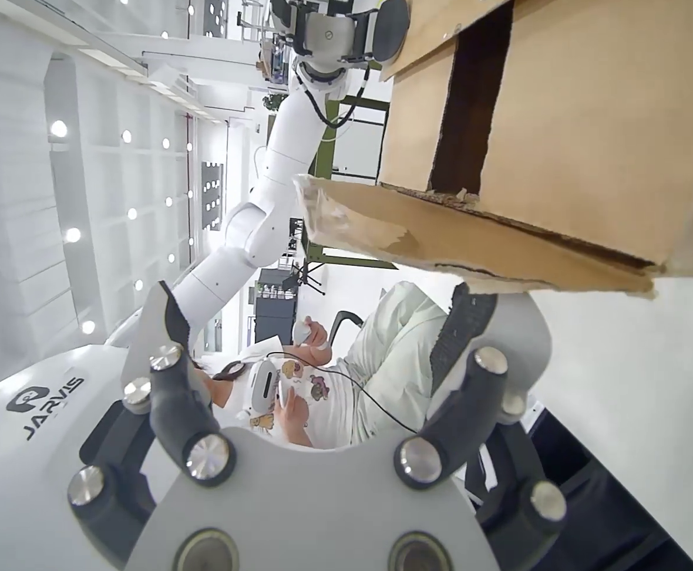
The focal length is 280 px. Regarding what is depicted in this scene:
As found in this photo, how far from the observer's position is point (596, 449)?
24.7 cm

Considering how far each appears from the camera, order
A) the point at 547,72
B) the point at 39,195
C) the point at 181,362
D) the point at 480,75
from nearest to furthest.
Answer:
the point at 181,362 → the point at 547,72 → the point at 480,75 → the point at 39,195

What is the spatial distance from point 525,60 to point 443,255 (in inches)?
4.66

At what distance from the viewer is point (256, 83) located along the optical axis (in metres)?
4.330

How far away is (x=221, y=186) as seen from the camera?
6106mm

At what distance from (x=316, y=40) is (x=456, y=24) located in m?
0.177

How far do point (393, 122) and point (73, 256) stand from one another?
547.5 centimetres

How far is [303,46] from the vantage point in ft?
0.912

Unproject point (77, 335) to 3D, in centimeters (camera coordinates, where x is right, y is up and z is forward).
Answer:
(-419.7, -80.4, 394.4)

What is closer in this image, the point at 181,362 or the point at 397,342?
the point at 181,362

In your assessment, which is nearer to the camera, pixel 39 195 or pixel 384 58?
pixel 384 58

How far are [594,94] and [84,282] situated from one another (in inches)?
224.87

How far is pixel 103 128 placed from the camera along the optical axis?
147.13 inches

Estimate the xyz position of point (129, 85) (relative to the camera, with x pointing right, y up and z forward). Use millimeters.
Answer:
(-3689, 3382, 4018)

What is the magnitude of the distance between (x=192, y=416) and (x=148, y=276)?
6.655 meters

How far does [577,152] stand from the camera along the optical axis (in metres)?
0.111

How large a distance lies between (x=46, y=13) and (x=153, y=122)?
2537 mm

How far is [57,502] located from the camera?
18.9 cm

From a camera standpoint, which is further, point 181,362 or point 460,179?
point 460,179

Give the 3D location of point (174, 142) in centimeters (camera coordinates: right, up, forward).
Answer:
(-372.0, 307.4, 544.4)

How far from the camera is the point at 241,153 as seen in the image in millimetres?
5822

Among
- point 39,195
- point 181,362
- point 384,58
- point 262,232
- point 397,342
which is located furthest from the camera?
point 39,195

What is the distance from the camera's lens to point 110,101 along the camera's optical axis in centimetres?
373.9
